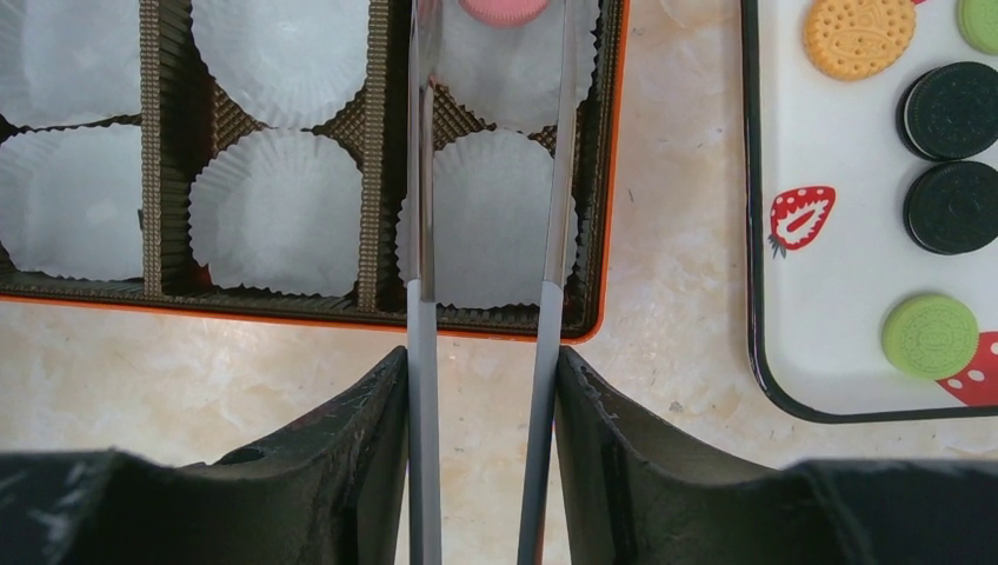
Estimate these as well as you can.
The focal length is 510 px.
Along the tool axis, the orange box seen at (605, 177) sits beyond the tool tip by 98mm.
Measured sideways from the fingers, the position of the orange box seen at (605, 177) is 50mm to the right.
